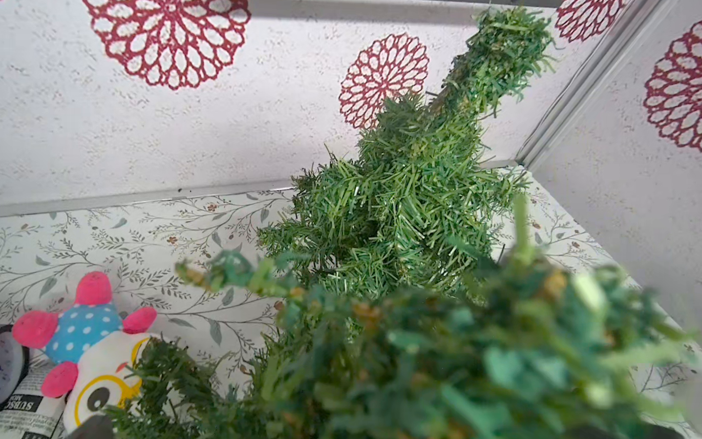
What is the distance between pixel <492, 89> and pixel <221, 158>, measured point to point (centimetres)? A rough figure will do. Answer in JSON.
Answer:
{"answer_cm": 48}
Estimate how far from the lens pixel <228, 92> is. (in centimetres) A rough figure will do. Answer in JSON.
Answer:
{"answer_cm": 52}
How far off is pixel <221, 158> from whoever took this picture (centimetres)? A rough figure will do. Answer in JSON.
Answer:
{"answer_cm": 60}
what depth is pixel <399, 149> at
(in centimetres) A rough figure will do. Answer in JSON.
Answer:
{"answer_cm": 29}
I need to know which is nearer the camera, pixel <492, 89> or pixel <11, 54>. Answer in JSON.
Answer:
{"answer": "pixel <492, 89>"}
